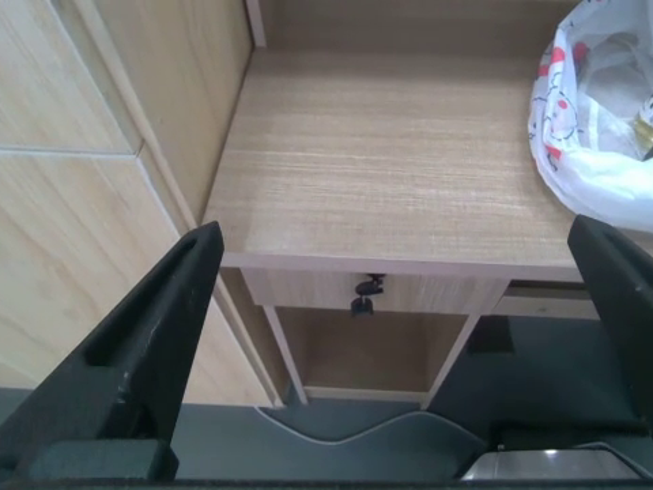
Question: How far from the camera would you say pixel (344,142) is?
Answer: 51.4 cm.

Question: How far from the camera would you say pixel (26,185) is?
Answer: 39.8 cm.

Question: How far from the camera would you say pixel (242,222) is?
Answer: 45.6 cm.

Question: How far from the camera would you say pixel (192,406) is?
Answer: 107.1 cm.

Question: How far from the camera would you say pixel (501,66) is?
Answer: 59.1 cm.

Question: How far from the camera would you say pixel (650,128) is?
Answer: 46.9 cm.

